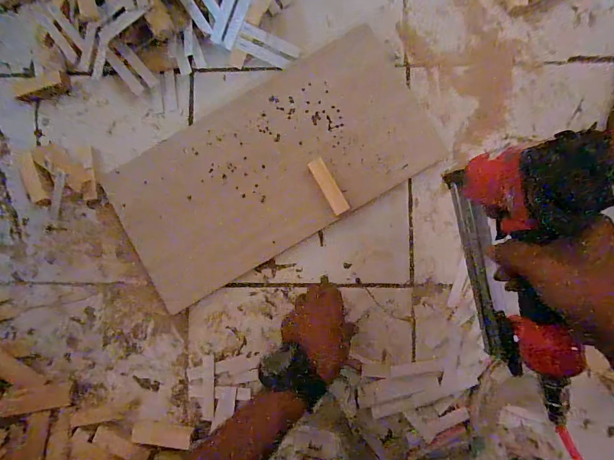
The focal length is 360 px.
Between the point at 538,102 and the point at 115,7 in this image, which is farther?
the point at 538,102

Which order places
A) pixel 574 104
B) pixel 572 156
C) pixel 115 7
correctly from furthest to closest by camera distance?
pixel 574 104, pixel 115 7, pixel 572 156

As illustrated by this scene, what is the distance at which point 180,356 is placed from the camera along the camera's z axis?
47.3 centimetres

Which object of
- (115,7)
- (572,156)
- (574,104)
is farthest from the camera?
(574,104)

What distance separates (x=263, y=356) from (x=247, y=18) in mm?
437

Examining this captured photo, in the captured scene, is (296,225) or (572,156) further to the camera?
(296,225)

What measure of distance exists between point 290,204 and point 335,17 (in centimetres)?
27.0

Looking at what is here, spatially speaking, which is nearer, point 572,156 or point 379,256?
point 572,156

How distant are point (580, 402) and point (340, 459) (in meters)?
0.314

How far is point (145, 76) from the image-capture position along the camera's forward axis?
0.471 meters

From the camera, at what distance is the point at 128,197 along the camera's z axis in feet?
1.535

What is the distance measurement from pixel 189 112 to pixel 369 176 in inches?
10.24

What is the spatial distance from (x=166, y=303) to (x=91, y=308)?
0.367ft

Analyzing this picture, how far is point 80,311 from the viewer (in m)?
0.488

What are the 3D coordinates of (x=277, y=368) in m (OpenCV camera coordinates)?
(-0.039, 0.179, 0.463)

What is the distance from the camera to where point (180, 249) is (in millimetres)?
474

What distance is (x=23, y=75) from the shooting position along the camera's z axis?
0.493 metres

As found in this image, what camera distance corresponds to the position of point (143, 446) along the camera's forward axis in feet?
1.468

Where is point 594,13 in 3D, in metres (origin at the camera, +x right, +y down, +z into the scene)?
(0.382, -0.288, 0.488)

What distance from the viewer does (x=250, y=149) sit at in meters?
0.470

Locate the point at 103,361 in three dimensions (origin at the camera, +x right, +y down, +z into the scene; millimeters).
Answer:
(-278, 179, 481)

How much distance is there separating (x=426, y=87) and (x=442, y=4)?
0.120 metres

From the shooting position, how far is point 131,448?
0.448 metres
